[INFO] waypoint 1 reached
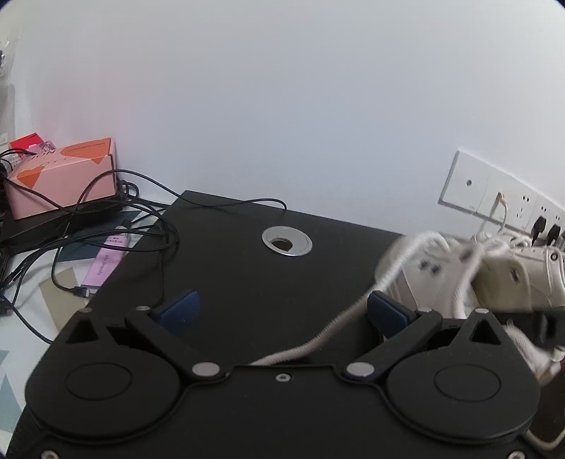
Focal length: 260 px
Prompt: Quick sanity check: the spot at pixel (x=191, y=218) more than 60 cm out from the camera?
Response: No

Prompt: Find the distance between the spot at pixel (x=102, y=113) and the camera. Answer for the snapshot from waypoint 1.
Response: 35 cm.

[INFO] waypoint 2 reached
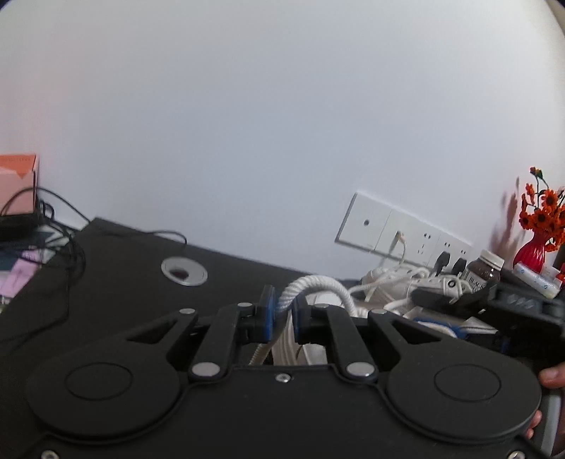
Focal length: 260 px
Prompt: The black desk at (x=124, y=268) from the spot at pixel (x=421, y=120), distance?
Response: It comes to 58 cm.

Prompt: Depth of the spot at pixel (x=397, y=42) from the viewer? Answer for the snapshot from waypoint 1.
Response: Close to 29 cm.

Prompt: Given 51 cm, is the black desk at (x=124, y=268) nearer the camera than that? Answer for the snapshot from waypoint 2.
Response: Yes

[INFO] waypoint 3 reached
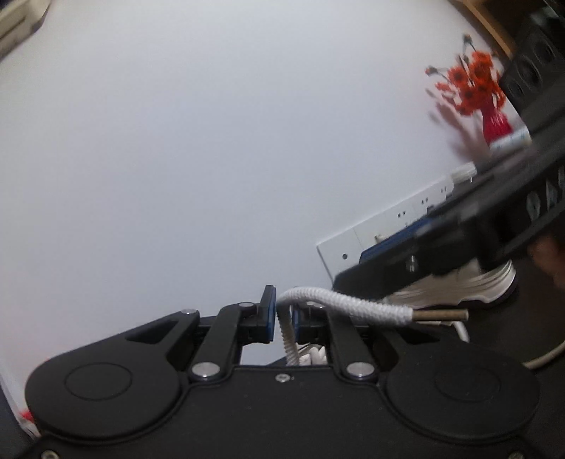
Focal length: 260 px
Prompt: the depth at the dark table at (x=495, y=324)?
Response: The depth is 23 cm.

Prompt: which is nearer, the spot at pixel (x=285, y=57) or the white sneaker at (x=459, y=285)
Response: The white sneaker at (x=459, y=285) is the nearer one.

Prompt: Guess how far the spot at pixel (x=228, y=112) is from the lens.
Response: Around 55 cm.

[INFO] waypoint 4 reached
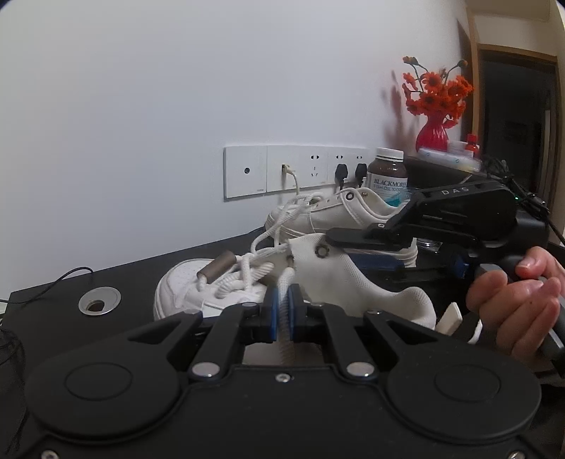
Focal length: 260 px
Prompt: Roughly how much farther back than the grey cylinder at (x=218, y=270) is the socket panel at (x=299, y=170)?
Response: Something like 38 cm.

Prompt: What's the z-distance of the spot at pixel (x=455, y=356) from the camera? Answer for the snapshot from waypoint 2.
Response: It's about 6 cm away.

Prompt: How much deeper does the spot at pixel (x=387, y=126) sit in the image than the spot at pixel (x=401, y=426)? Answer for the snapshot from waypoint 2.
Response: It's 41 cm deeper.

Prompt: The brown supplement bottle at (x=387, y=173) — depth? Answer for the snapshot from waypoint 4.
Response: Close to 59 cm.

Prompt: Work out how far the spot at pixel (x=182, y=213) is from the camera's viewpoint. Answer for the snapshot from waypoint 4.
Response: I'd say 44 cm.

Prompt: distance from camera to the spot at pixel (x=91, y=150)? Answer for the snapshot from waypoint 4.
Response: 30 cm, roughly.

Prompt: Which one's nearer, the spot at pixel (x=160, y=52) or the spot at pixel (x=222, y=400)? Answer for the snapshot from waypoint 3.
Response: The spot at pixel (x=222, y=400) is closest.

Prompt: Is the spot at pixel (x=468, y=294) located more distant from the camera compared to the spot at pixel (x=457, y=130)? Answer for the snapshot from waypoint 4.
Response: No

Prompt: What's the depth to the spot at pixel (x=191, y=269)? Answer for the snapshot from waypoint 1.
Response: I'd estimate 25 cm.

